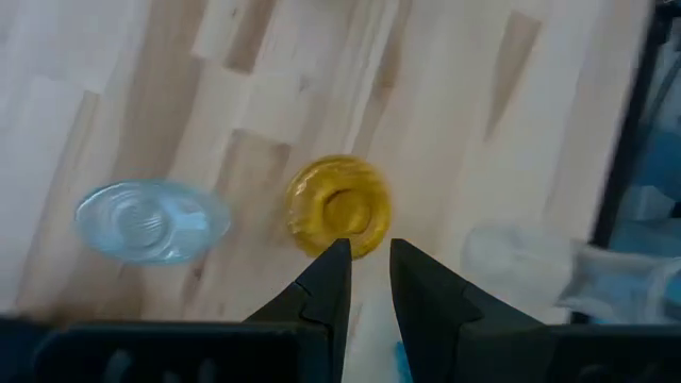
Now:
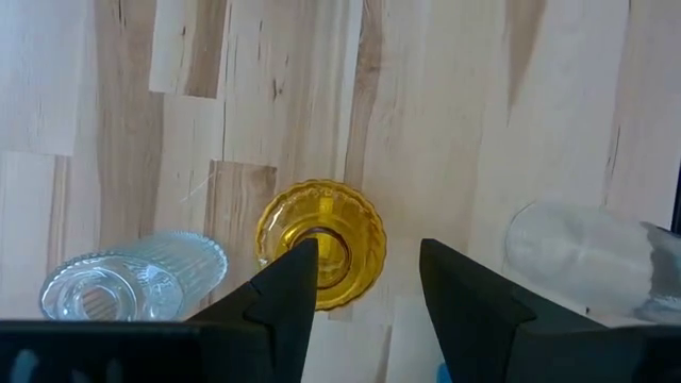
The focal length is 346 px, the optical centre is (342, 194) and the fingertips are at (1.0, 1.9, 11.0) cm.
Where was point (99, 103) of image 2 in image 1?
[141, 54]
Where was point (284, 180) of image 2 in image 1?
[296, 159]
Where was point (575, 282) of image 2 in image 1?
[514, 278]
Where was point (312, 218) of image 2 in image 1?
[333, 188]
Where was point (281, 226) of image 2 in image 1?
[307, 191]
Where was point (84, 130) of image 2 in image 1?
[120, 74]
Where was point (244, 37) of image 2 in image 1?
[284, 34]
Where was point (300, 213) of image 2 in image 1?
[323, 183]
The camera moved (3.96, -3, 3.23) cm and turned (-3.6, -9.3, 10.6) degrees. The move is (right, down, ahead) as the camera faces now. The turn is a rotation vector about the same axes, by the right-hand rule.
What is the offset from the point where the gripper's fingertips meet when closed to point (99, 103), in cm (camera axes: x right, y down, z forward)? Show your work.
Match in image 1: (141, 54)
Lens distortion: small
With the camera's turn undone = (141, 54) rotated by (3.6, 9.3, -10.6) degrees = (184, 73)
Parallax in x = 184 - 99 = 85 px
Pixels from centre = 184 - 342 = -158 px
Depth = (focal length * move right - pixels from centre * move ahead) / parallax = (346 * 3.96 - (-158) * 3.23) / 85 = (1370.16 - (-510.34)) / 85 = 1880.5 / 85 = 22.1 cm
Right of the camera: about -15.8 cm
Down from the camera: about -5.9 cm
Offset = (right, down, depth) - fingertips = (-15.8, -5.9, 22.1) - (1.0, 1.9, 11.0) = (-16.8, -7.8, 11.1) cm
Between the fingers? no
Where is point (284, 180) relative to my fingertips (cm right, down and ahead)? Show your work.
Match in image 1: (296, 159)
Lens distortion: small
With the camera's turn undone = (296, 159) rotated by (3.6, 9.3, -10.6) degrees = (344, 141)
Parallax in x = 344 - 284 = 60 px
Pixels from centre = 344 - 342 = 2 px
Depth = (focal length * move right - pixels from centre * move ahead) / parallax = (346 * 3.96 - 2 * 3.23) / 60 = (1370.16 - 6.46) / 60 = 1363.7 / 60 = 22.7 cm
Right of the camera = (x - centre x) * depth / focal length = (284 - 342) * 22.7 / 346 = -3.8 cm
Down from the camera = (y - centre y) * depth / focal length = (180 - 194) * 22.7 / 346 = -0.9 cm
Offset = (right, down, depth) - fingertips = (-3.8, -0.9, 22.7) - (1.0, 1.9, 11.0) = (-4.8, -2.8, 11.7) cm
Between the fingers? no
